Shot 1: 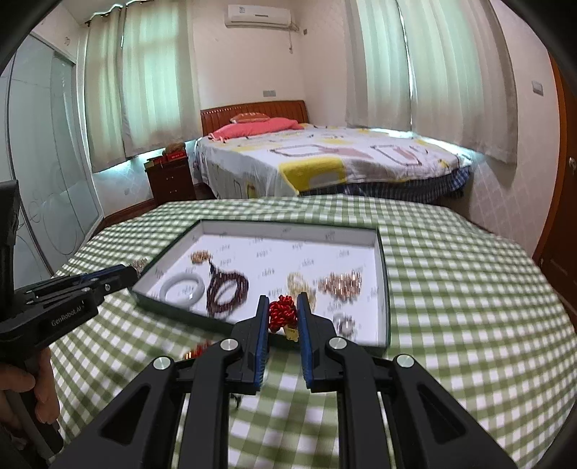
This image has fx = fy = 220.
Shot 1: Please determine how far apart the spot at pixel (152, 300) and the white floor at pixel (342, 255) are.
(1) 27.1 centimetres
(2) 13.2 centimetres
(1) 27.1 centimetres
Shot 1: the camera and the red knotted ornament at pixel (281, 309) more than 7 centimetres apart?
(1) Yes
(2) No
(1) Yes
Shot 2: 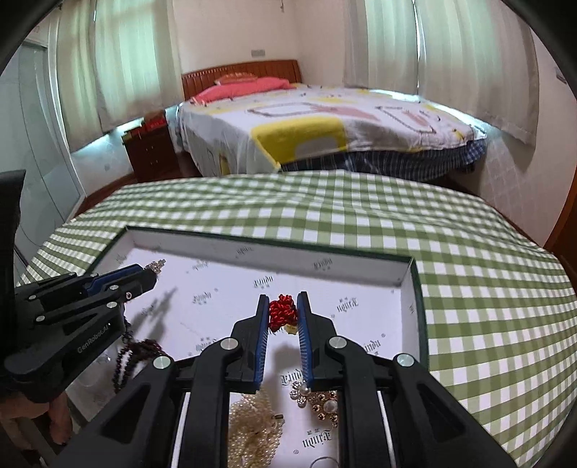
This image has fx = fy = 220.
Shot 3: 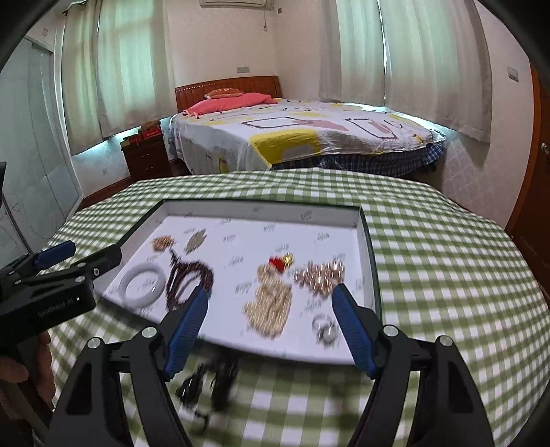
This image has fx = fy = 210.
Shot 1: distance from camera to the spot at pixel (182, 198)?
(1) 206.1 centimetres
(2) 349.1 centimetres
(1) 206.1 centimetres
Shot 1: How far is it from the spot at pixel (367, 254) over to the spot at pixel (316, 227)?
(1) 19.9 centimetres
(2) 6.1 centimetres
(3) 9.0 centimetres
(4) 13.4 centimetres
(3) 9.0 centimetres
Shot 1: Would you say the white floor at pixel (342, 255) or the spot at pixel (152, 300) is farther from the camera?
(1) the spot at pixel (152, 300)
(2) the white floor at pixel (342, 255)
(2) the white floor at pixel (342, 255)
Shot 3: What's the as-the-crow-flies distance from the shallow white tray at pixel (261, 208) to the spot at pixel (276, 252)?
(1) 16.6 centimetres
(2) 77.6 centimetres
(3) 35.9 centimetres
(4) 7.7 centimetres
(4) 7.7 centimetres
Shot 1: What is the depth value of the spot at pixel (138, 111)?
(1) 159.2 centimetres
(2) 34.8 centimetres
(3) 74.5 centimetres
(1) 159.2 centimetres
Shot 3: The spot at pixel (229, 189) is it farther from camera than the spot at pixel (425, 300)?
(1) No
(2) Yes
(2) Yes
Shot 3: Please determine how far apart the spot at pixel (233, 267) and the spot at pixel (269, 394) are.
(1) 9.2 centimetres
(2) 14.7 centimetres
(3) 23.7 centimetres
(2) 14.7 centimetres
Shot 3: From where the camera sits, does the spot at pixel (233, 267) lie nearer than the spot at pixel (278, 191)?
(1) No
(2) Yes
(2) Yes
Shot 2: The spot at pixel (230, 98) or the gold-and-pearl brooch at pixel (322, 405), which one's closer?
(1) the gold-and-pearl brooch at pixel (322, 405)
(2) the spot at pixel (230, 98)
(1) the gold-and-pearl brooch at pixel (322, 405)
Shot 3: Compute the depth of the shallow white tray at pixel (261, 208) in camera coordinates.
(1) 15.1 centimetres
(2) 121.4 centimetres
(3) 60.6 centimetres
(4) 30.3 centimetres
(4) 30.3 centimetres
